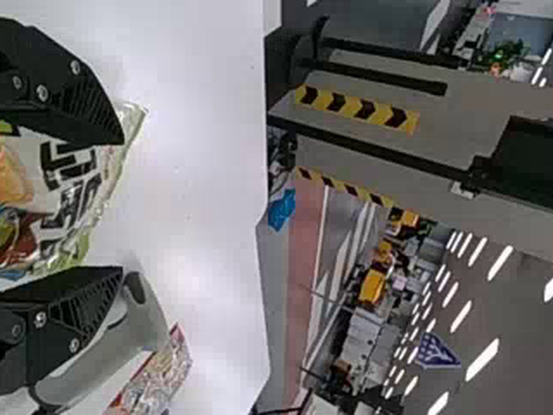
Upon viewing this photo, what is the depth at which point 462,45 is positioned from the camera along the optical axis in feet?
28.511

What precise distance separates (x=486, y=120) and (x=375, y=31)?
1893 millimetres

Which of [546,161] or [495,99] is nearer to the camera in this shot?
[546,161]

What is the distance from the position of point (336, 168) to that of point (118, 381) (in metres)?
2.324

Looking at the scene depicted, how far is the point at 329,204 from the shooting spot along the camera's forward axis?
4.857 metres

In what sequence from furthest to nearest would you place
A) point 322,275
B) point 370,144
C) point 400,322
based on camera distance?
point 400,322 → point 322,275 → point 370,144

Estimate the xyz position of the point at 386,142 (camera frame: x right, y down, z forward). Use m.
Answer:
(0.675, -0.403, 2.381)

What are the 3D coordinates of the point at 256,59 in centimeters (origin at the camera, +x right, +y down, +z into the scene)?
(-2.9, -21.1, 53.1)

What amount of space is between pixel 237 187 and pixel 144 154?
23.8cm

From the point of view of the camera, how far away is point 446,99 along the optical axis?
240.2 centimetres

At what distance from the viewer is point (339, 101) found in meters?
2.381

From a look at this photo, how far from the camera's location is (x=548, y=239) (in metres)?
2.246

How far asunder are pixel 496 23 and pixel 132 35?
50.735 ft

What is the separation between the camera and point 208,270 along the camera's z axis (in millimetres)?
649

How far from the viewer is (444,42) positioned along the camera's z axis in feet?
27.899

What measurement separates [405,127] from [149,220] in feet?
6.690

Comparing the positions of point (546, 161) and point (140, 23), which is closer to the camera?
point (140, 23)

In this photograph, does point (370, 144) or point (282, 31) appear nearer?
point (370, 144)

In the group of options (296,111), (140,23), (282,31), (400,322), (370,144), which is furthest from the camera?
(400,322)

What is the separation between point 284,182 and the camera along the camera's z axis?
2752 millimetres

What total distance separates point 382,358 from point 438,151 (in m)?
10.289

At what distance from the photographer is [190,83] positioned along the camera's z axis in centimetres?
42.6

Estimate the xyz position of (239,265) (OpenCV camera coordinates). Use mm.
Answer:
(-79, 121, 784)
